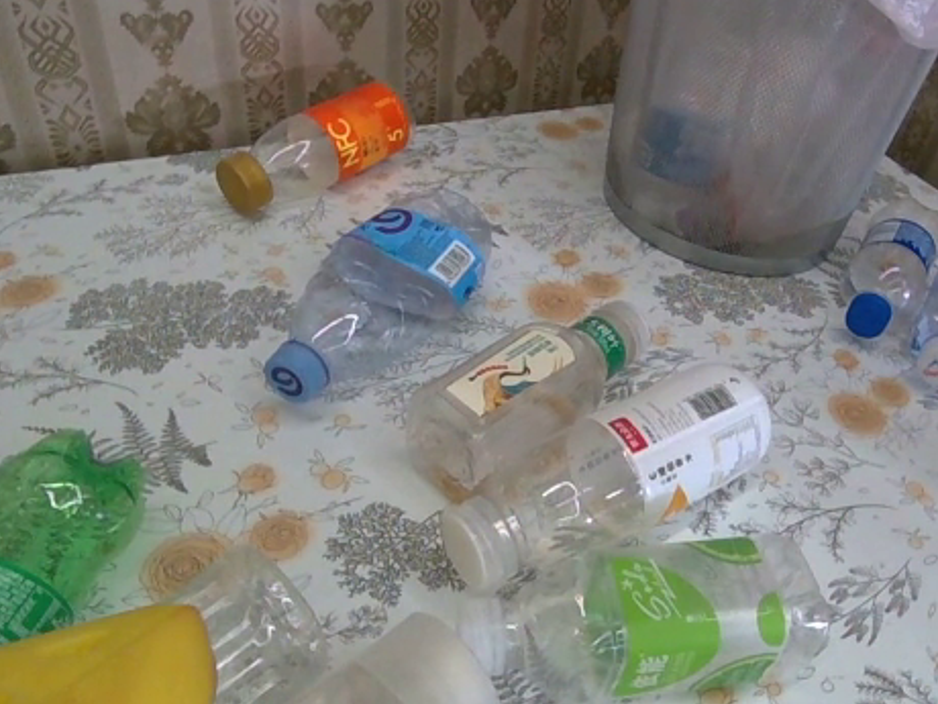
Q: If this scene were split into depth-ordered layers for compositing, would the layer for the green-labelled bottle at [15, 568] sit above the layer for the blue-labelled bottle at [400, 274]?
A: Yes.
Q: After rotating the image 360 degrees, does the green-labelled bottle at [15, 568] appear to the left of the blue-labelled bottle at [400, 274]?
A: Yes.
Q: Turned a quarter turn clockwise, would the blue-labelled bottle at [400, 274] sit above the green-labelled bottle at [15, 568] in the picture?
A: No.
